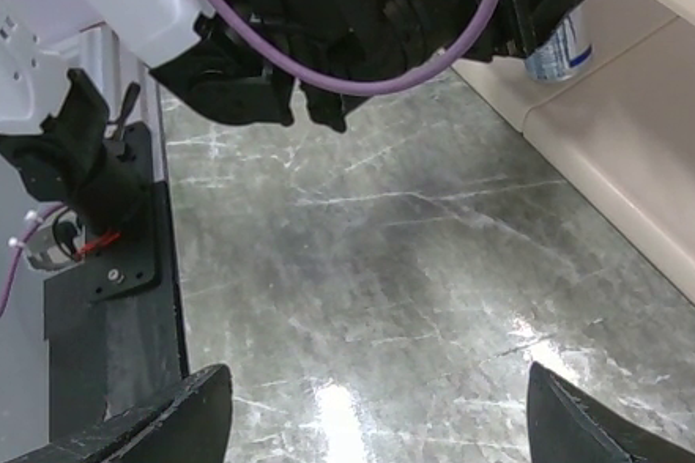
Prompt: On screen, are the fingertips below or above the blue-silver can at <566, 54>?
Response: below

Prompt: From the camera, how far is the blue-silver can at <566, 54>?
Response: 0.454 m

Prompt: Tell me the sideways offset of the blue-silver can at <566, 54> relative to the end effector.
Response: right by 0.127 m

